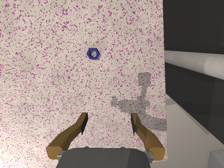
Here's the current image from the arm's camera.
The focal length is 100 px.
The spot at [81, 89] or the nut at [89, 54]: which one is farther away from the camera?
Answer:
The spot at [81, 89].
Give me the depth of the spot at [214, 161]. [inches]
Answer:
54.0 in.
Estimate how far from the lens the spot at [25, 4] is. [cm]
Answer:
26.6 cm.
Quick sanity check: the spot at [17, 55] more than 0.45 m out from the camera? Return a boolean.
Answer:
False
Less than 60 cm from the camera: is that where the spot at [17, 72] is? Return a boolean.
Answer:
True
